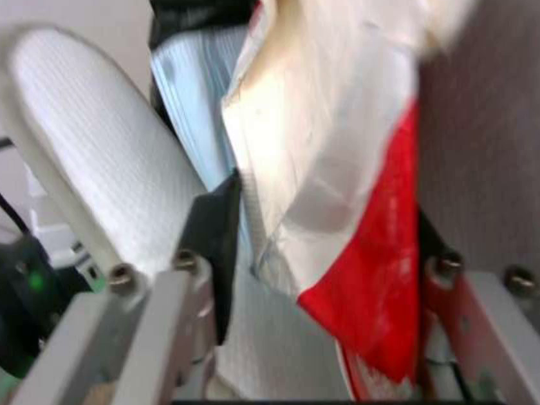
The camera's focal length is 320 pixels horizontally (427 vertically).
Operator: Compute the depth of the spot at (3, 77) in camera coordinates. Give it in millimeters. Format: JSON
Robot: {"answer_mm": 138}
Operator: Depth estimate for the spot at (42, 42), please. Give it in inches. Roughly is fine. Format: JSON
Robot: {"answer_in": 6}
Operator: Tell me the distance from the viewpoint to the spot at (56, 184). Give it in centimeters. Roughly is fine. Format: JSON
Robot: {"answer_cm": 13}
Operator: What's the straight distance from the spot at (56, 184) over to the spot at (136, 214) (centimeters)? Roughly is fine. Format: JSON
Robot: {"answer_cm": 3}
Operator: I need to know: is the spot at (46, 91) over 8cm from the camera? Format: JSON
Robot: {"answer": true}
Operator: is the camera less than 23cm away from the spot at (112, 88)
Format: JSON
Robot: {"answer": true}
